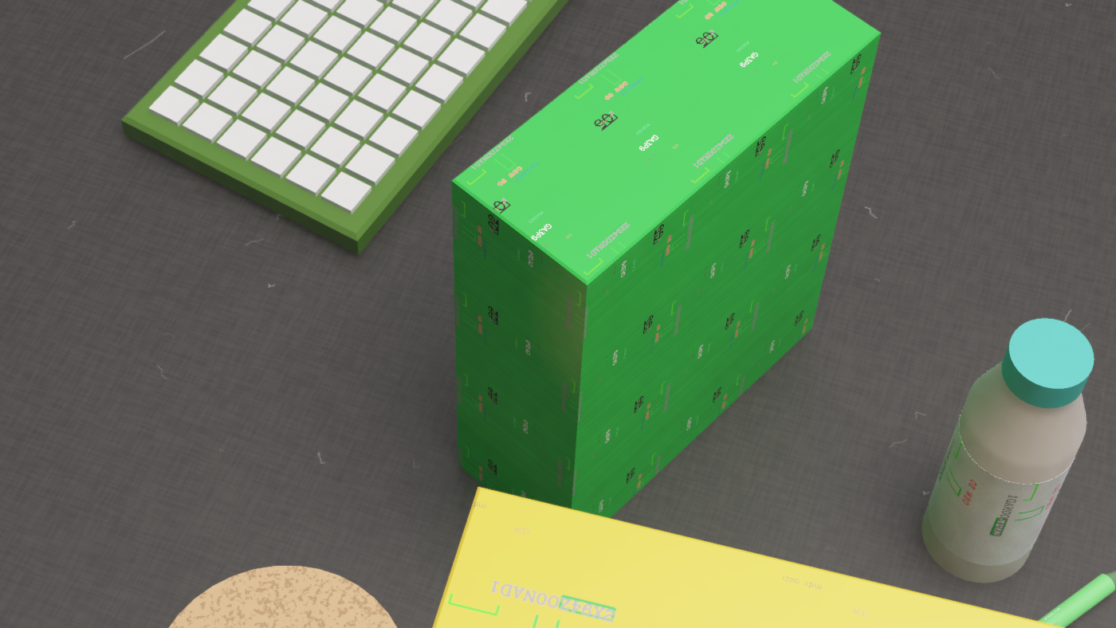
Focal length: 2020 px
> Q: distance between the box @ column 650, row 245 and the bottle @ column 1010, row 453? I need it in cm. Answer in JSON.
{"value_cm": 16.3}
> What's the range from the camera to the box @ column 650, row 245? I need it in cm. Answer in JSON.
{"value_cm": 67.8}
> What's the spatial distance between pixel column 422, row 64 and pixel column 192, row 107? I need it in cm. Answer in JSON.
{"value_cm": 10.8}
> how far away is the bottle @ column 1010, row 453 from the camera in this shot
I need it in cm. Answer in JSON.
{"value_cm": 73.5}
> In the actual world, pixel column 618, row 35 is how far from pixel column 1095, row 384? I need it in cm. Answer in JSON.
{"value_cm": 28.2}
